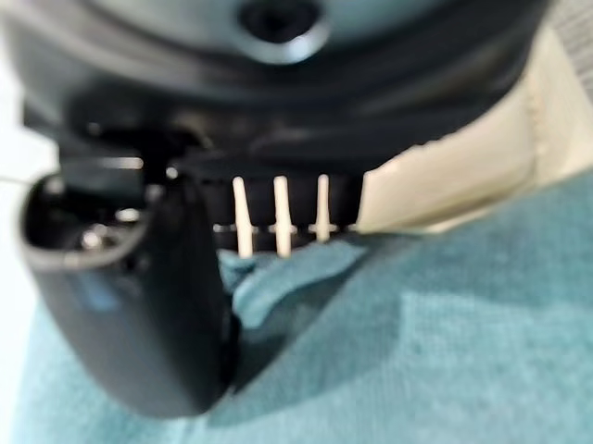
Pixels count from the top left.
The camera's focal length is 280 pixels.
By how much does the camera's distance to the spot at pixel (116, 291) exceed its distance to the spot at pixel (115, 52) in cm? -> 2 centimeters
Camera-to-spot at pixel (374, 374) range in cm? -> 9 centimeters
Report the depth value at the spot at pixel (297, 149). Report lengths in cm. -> 7 centimeters
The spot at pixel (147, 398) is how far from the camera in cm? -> 9 centimeters
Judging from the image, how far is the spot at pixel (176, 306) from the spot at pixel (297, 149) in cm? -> 5 centimeters
